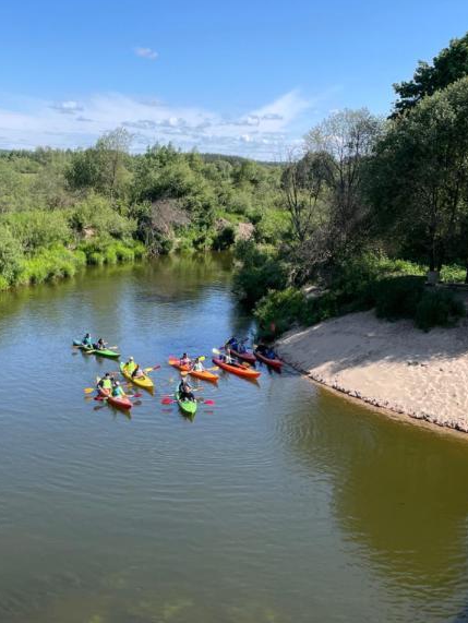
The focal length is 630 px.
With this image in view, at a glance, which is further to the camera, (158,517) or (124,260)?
(124,260)

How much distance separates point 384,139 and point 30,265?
100ft

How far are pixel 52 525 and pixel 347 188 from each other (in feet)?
92.8

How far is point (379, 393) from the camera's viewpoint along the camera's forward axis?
26569mm

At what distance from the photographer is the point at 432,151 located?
30.0m

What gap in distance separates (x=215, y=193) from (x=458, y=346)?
186 feet

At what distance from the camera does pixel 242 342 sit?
3538cm

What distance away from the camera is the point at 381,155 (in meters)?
32.5

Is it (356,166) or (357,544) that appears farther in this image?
(356,166)

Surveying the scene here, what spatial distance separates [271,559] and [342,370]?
14.7 meters

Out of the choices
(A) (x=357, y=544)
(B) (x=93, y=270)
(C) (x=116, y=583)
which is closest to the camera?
(C) (x=116, y=583)

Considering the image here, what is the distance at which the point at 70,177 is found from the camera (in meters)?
77.6

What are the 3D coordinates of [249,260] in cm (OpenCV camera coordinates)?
(102, -359, 4438)

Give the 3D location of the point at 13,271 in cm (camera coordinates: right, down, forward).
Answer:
(-1728, -318, 4822)

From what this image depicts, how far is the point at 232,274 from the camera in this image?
57264mm

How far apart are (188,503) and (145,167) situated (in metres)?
67.1

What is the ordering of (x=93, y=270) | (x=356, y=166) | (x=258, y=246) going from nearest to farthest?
(x=356, y=166)
(x=258, y=246)
(x=93, y=270)

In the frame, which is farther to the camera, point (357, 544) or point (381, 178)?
point (381, 178)

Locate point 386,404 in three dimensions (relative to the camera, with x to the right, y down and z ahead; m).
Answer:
(6.14, 3.76, 25.86)

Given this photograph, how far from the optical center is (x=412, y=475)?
20571 mm

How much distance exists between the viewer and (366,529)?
17.2 metres

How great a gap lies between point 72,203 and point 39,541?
183 feet

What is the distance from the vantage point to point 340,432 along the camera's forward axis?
23674mm
